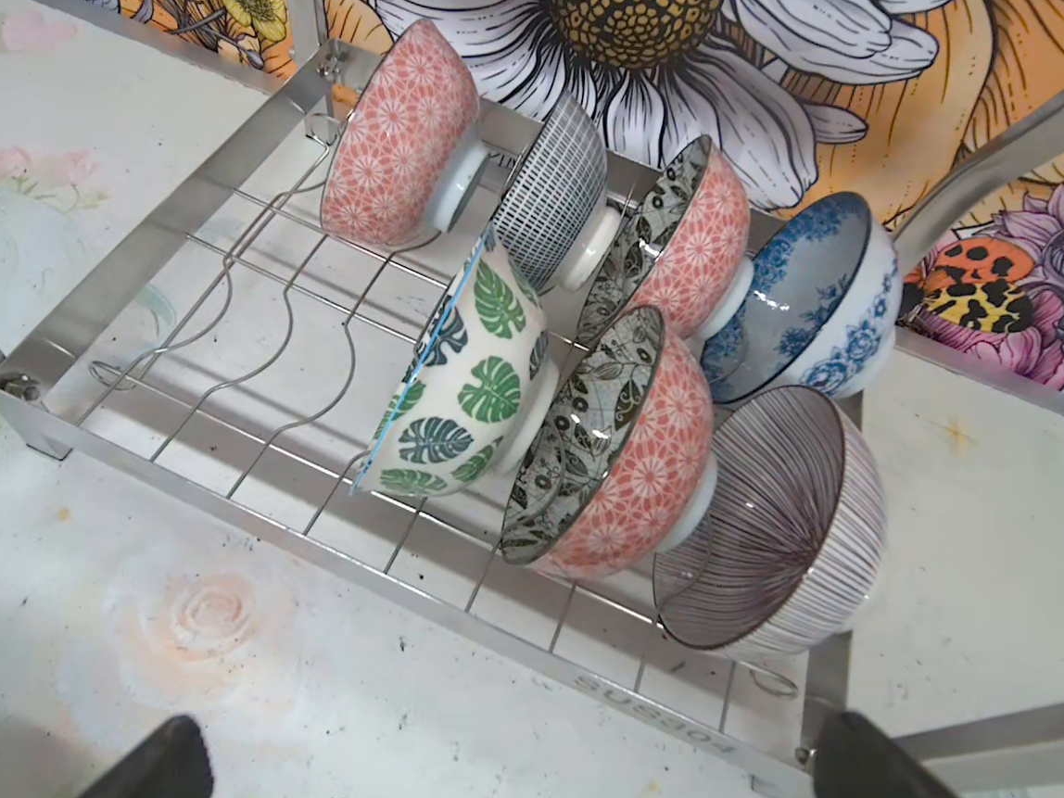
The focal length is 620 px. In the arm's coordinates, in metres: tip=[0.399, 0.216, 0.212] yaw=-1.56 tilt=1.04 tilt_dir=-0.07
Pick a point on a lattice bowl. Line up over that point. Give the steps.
Lattice bowl: pixel (551, 199)
Going straight down, the gripper lands at: (440, 797)
Error right in the image ~ 0.033 m
Error up in the image ~ 0.221 m
Image right, in the arm's axes = (cos(yaw), sin(yaw)) = (cos(-1.56), sin(-1.56)) = (0.011, -1.000)
Image up, in the arm's axes = (-sin(yaw), cos(yaw)) = (1.000, 0.011)
Move = error right * image right + error up * image up = 0.033 * (0.011, -1.000) + 0.221 * (1.000, 0.011) = (0.221, -0.031) m
Target = tip + move = (0.399, 0.216) + (0.221, -0.031) = (0.620, 0.185) m
Distance to move = sqrt(0.221**2 + (-0.031)**2) = 0.223 m
Already lined up (within 0.02 m)? 0.223 >= 0.02, so no
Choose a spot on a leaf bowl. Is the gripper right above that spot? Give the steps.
Leaf bowl: pixel (477, 392)
Going straight down, the gripper lands at: (440, 797)
Error right in the image ~ 0.001 m
Error up in the image ~ 0.113 m
Image right, in the arm's axes = (cos(yaw), sin(yaw)) = (cos(-1.56), sin(-1.56)) = (0.011, -1.000)
Image up, in the arm's axes = (-sin(yaw), cos(yaw)) = (1.000, 0.011)
Move = error right * image right + error up * image up = 0.001 * (0.011, -1.000) + 0.113 * (1.000, 0.011) = (0.113, 0.000) m
Target = tip + move = (0.399, 0.216) + (0.113, 0.000) = (0.512, 0.216) m
Distance to move = sqrt(0.113**2 + 0.000**2) = 0.113 m
Lined up (within 0.02 m)? 0.113 >= 0.02, so no
